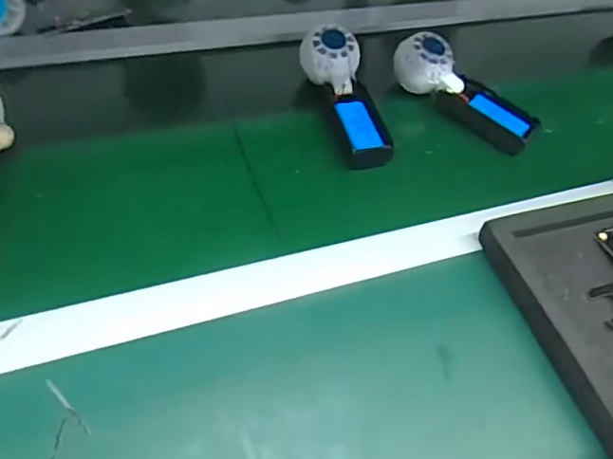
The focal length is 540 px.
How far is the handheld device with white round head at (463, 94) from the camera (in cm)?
59.4
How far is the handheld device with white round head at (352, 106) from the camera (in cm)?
55.8
